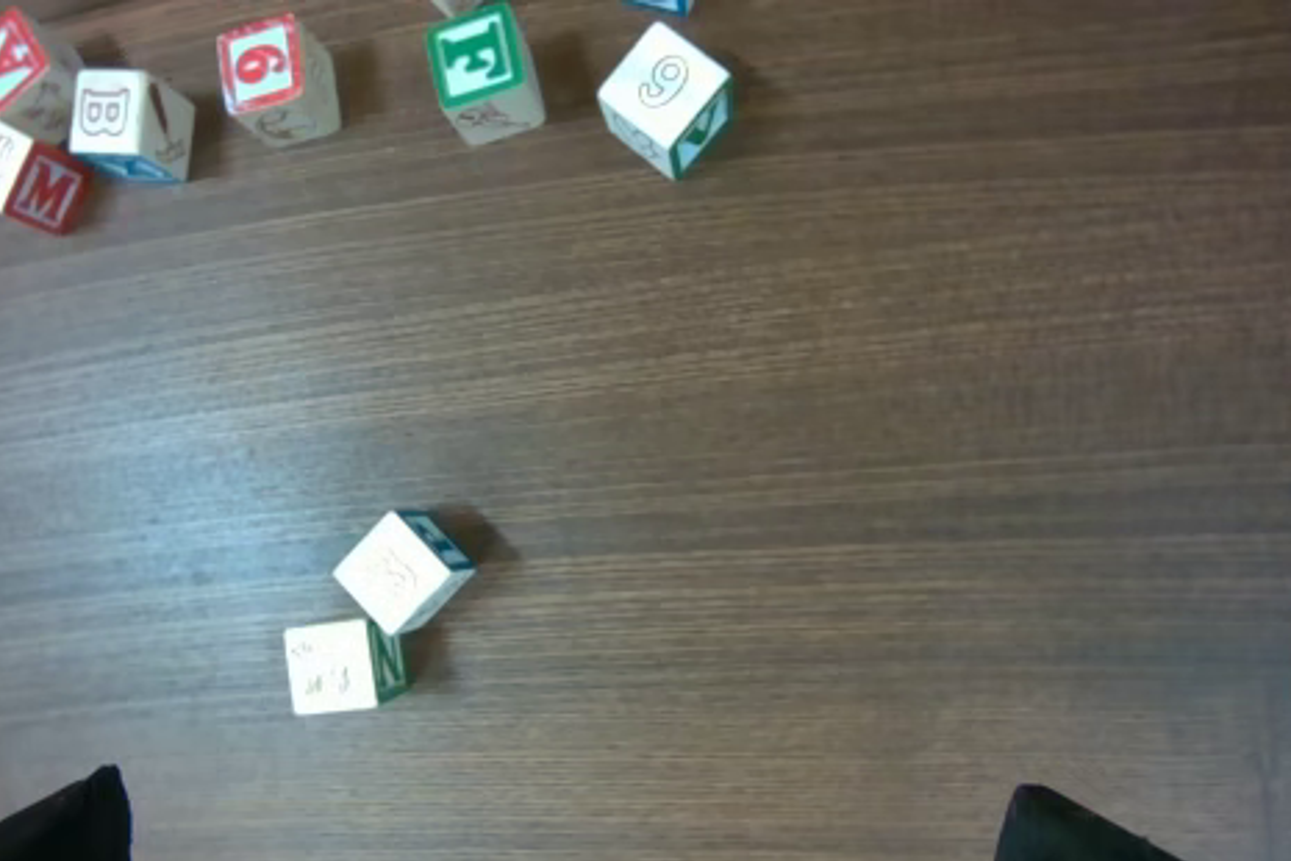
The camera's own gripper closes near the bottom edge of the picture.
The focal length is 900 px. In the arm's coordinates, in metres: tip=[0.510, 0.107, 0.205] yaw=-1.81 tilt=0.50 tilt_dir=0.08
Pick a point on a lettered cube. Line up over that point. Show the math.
Lettered cube: pixel (481, 65)
Spot straight below the gripper: (676, 630)
Gap right in the picture: about -0.061 m
Gap up in the picture: about 0.185 m
Picture right, in the arm's axes = (cos(yaw), sin(yaw)) = (cos(-1.81), sin(-1.81)) = (-0.237, -0.972)
Picture up, in the arm's axes = (-sin(yaw), cos(yaw)) = (0.972, -0.237)
Move = gap right * picture right + gap up * picture up = -0.061 * (-0.237, -0.972) + 0.185 * (0.972, -0.237) = (0.194, 0.015) m
Target = tip + move = (0.510, 0.107) + (0.194, 0.015) = (0.704, 0.122) m
Length of the move = sqrt(0.194^2 + 0.015^2) = 0.195 m
Lined up to begin with (within 0.02 m)? 0.195 >= 0.02, so no
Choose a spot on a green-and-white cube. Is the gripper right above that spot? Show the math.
Green-and-white cube: pixel (345, 662)
Spot straight below the gripper: (676, 630)
Gap right in the picture: about -0.107 m
Gap up in the picture: about -0.010 m
Picture right, in the arm's axes = (cos(yaw), sin(yaw)) = (cos(-1.81), sin(-1.81)) = (-0.237, -0.972)
Picture up, in the arm's axes = (-sin(yaw), cos(yaw)) = (0.972, -0.237)
Move = gap right * picture right + gap up * picture up = -0.107 * (-0.237, -0.972) + (-0.010) * (0.972, -0.237) = (0.016, 0.106) m
Target = tip + move = (0.510, 0.107) + (0.016, 0.106) = (0.526, 0.213) m
Length of the move = sqrt(0.016^2 + 0.106^2) = 0.107 m
Lined up (within 0.02 m)? 0.107 >= 0.02, so no
